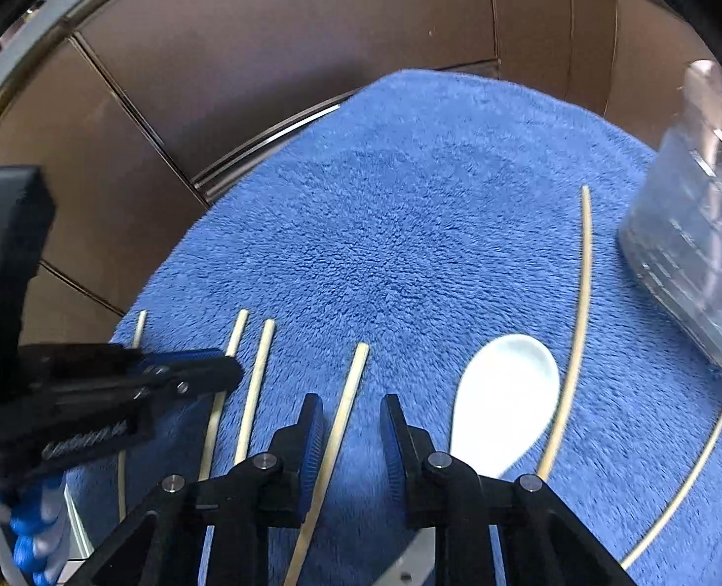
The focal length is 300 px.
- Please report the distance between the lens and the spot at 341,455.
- Approx. 12.6 centimeters
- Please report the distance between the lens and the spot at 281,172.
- Approx. 23.8 centimeters
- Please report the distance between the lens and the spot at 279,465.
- Approx. 7.5 centimeters
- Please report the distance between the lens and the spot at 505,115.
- Approx. 22.8 centimeters
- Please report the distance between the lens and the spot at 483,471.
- Approx. 10.5 centimeters
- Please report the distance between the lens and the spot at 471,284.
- Approx. 15.6 centimeters
